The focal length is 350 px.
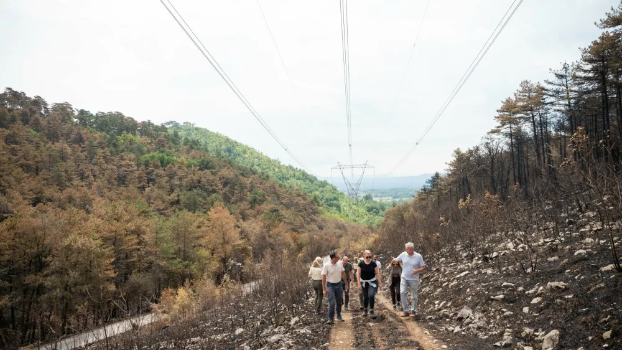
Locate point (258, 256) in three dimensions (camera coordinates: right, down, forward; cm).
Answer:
(-1073, 1671, 7056)

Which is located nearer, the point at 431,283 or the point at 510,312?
the point at 510,312

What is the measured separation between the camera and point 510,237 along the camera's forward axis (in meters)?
14.8

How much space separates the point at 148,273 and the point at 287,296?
3964 cm

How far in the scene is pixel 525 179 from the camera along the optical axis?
4650 centimetres

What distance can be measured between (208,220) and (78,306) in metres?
41.8

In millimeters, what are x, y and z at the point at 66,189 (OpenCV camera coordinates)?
(-49103, 2808, 69312)

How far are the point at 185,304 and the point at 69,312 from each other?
14532mm

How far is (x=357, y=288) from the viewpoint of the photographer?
22.4 m

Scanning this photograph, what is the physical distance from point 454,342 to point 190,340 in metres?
10.3

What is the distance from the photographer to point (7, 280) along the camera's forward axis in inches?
1433

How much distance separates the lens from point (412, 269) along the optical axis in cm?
1008

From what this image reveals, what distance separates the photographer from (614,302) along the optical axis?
20.4 feet

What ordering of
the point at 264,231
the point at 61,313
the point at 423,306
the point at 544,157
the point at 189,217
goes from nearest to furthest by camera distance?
the point at 423,306 < the point at 61,313 < the point at 544,157 < the point at 189,217 < the point at 264,231

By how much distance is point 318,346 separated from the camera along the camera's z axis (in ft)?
26.9

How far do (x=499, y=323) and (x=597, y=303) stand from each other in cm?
199

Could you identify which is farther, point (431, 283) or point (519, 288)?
point (431, 283)

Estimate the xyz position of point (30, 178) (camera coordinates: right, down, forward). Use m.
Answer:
(-54.39, 0.66, 67.06)

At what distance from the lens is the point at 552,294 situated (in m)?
7.75

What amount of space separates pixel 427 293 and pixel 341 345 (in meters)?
7.09

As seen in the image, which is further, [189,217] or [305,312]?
[189,217]

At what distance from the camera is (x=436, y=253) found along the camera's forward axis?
65.8ft

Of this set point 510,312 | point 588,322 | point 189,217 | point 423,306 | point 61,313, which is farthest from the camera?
point 189,217
